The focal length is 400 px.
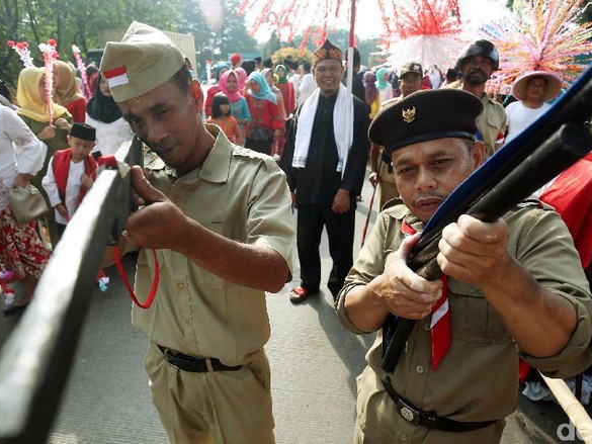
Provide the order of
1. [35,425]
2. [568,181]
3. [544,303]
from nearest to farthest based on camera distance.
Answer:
[35,425]
[544,303]
[568,181]

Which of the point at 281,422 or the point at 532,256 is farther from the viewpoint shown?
the point at 281,422

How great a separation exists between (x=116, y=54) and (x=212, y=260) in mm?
776

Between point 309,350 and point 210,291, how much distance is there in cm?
198

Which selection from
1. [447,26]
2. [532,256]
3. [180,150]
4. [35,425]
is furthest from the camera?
[447,26]

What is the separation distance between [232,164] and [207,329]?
0.64 meters

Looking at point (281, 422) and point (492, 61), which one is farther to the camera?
point (492, 61)

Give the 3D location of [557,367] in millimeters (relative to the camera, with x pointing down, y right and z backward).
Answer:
(372, 667, -1014)

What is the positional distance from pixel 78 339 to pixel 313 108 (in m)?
3.50

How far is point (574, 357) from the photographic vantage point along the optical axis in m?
0.98

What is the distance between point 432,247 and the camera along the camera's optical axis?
0.94m

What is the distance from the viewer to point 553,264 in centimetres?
109

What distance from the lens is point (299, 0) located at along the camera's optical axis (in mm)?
2025

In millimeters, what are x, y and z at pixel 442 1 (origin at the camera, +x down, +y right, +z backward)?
(-1319, 878, -2379)

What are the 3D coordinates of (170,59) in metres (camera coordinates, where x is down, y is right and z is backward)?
(-0.56, -0.43, -1.38)

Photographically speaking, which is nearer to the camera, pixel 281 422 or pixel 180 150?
pixel 180 150

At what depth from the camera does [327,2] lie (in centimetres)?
220

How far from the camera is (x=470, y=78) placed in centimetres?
347

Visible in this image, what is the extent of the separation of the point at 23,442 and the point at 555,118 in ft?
2.40

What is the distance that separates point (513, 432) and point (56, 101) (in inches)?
230

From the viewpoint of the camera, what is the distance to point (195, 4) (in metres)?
57.1

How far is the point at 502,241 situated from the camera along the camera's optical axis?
77 cm

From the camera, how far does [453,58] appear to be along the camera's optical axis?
4048mm
